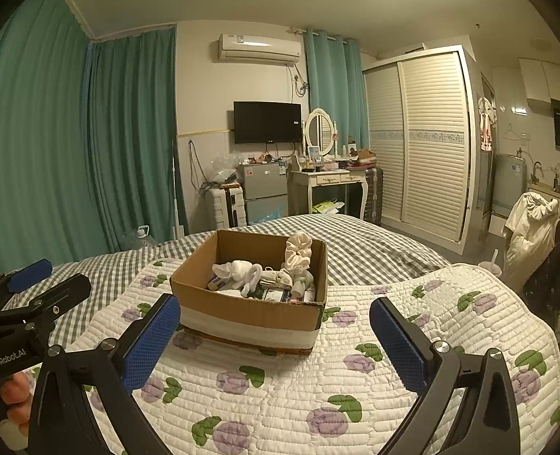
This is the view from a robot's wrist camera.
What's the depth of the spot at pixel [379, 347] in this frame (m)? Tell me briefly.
The distance between the lens and the spot at pixel [379, 347] is 0.29 m.
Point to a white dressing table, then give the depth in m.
[331, 182], 2.13 m
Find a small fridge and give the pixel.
[263, 193]
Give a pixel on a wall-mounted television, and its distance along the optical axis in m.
[267, 122], 2.09 m
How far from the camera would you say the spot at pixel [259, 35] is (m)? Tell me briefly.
From the viewpoint of this photo, the spot at pixel [259, 35] is 1.85 m away.
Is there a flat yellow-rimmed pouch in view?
no
